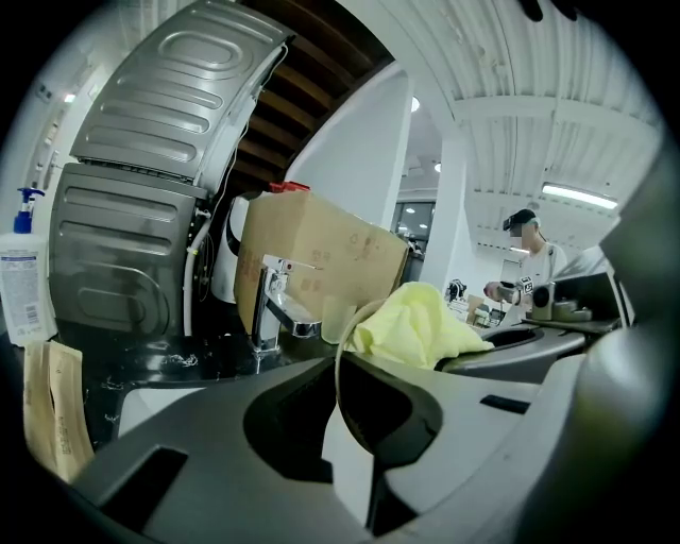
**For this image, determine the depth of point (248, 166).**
That's 59.0 in.

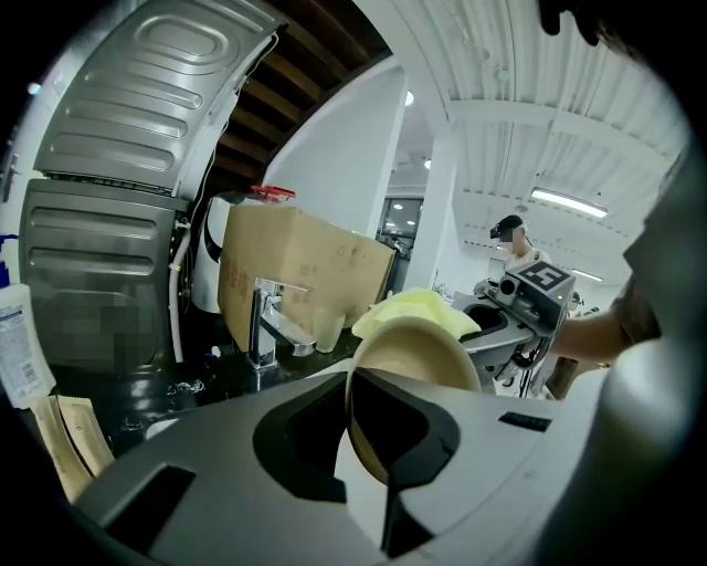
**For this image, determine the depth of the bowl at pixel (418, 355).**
That's 5.6 in.

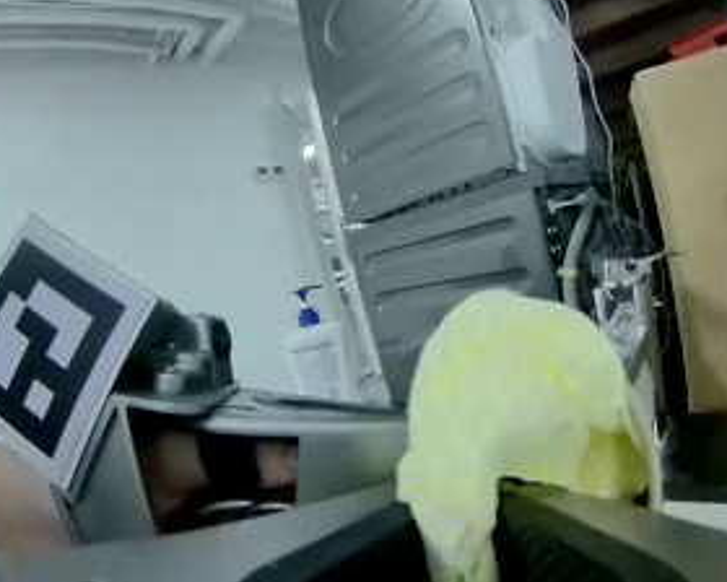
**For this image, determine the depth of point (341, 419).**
That's 5.7 in.

